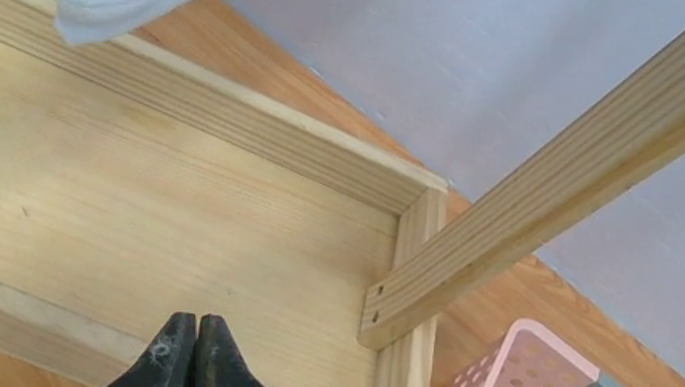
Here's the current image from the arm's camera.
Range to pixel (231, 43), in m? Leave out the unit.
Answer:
0.608
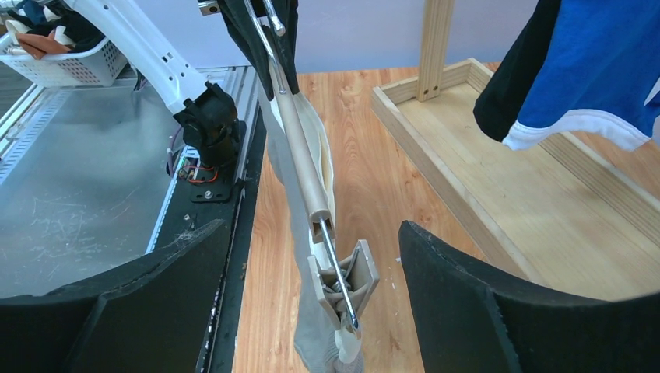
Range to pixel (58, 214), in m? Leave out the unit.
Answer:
0.579
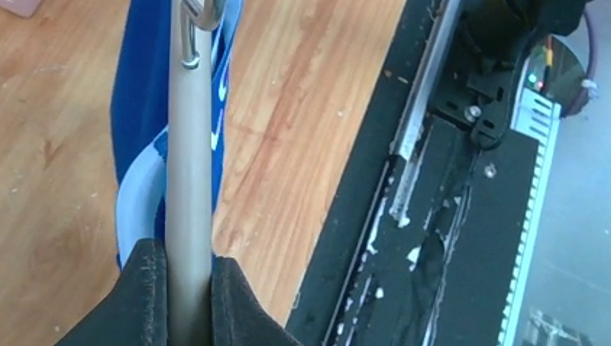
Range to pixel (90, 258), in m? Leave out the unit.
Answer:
0.404
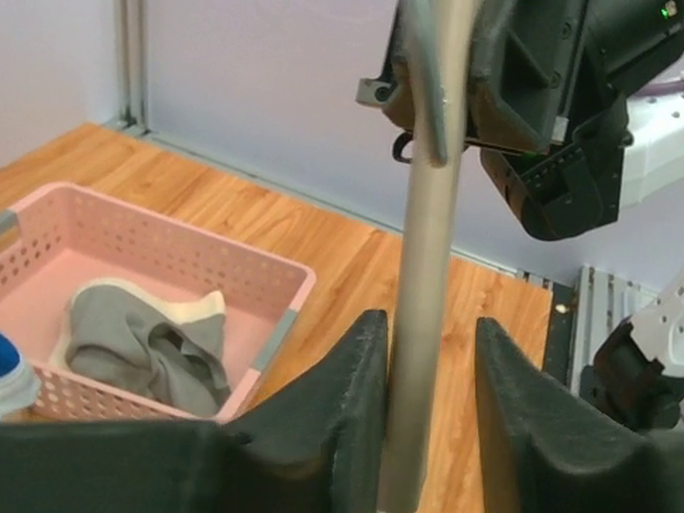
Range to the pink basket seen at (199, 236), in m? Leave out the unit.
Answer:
0.655
